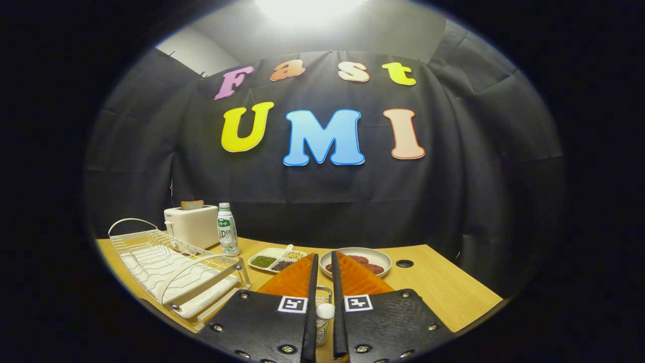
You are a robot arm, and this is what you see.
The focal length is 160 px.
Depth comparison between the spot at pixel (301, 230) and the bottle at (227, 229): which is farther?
The more distant is the spot at pixel (301, 230).
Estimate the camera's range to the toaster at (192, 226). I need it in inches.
Maybe 14.5 in.
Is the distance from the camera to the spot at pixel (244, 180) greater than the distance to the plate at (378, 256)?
yes
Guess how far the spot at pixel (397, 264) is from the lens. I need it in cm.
Close to 42.1 cm.
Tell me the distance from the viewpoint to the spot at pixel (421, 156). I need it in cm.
Close to 67.1 cm.
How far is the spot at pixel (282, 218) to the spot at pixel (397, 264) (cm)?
That's roughly 50.8 cm.
